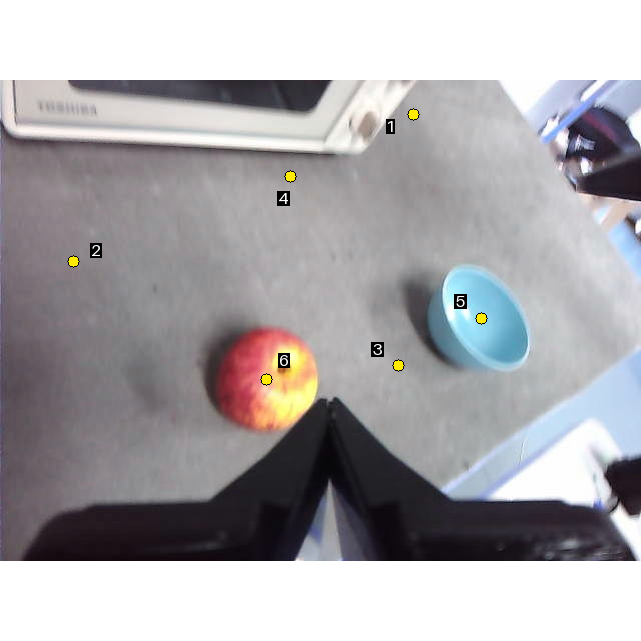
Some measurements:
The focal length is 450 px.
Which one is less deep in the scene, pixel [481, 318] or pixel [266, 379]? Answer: pixel [266, 379]
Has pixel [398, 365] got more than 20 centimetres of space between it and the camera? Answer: yep
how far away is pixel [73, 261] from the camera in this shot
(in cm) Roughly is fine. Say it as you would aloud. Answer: thirty-six centimetres
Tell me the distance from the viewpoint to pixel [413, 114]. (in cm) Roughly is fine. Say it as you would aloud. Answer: seventy-two centimetres
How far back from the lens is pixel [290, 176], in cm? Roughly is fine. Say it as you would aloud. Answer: fifty-two centimetres
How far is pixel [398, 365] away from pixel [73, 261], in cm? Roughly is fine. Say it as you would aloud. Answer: thirty-one centimetres
